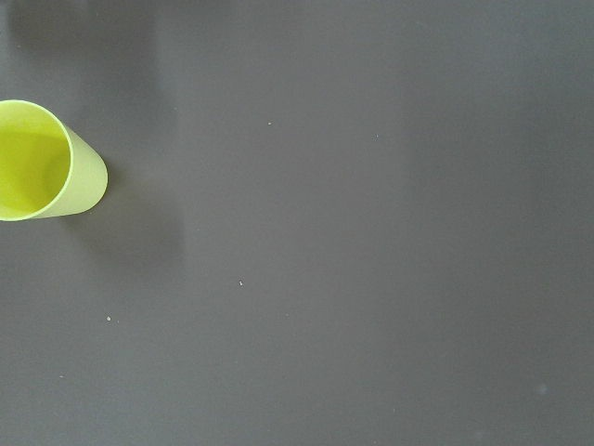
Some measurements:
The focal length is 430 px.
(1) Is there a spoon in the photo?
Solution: No, there is no spoon in view.
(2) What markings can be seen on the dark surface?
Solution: A few small pale specks
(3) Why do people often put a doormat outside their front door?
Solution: It lets people wipe dirt off their shoes before going inside.
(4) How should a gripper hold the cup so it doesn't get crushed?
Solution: Gently, with light pressure
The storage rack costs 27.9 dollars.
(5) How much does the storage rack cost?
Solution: 27.9 dollars
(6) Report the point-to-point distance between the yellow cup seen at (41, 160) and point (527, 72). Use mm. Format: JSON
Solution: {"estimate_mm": 403}
